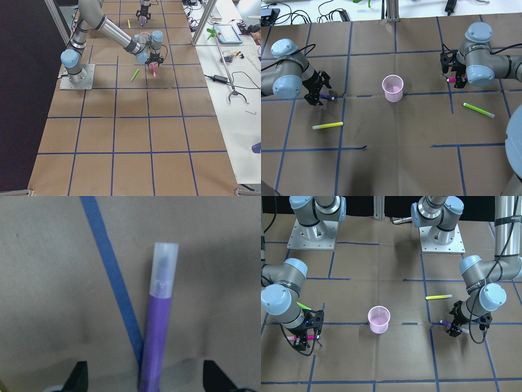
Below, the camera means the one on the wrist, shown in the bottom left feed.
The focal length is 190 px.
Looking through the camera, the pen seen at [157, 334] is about 13.8 cm away.
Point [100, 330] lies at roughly 15.0 cm from the camera.
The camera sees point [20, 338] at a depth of 15.8 cm.
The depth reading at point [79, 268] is 13.8 cm.
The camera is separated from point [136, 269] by 13.6 cm.
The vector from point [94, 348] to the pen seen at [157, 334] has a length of 5.4 cm.
